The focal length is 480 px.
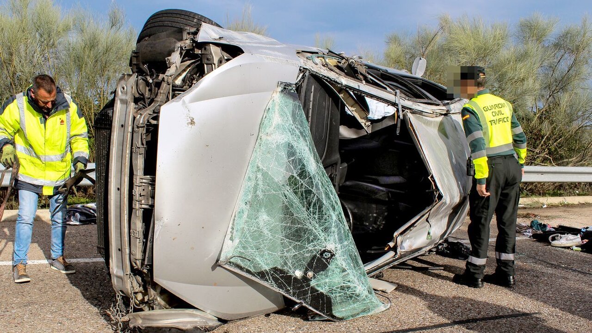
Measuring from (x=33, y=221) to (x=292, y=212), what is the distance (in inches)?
97.3

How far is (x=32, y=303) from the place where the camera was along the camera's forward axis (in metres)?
3.47

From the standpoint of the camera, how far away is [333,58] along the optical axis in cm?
353

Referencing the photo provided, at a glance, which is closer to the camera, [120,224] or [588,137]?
[120,224]

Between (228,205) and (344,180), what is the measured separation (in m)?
1.65

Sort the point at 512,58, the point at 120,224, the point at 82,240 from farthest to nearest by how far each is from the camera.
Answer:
the point at 512,58 → the point at 82,240 → the point at 120,224

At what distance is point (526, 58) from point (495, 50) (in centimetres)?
80

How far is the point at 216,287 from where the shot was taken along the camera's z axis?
277 centimetres

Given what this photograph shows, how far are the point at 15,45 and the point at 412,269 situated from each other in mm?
7443

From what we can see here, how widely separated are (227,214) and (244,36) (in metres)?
1.33

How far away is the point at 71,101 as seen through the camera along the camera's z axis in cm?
425

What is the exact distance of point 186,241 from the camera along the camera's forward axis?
8.70ft

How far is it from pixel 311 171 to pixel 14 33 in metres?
7.36

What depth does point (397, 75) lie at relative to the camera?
468 cm

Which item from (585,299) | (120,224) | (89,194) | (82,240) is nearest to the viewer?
(120,224)

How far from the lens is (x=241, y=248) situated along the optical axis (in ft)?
8.98

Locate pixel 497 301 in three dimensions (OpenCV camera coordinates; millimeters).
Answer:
(1552, 1039, 3713)

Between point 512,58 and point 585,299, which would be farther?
point 512,58

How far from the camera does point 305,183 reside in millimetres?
2920

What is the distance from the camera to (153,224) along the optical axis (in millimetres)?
2645

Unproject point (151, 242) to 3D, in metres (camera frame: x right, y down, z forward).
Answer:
(-0.80, 0.42, 2.68)

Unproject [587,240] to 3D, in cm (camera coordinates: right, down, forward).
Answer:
(336, 85, 556)

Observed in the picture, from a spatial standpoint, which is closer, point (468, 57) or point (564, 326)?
point (564, 326)
